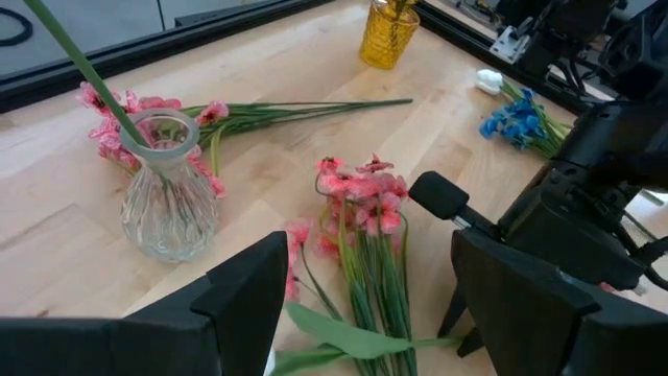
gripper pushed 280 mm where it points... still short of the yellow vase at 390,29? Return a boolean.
True
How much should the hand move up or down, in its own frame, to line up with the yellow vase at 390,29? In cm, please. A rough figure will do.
up 11
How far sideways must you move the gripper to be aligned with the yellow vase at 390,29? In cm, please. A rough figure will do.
right 6
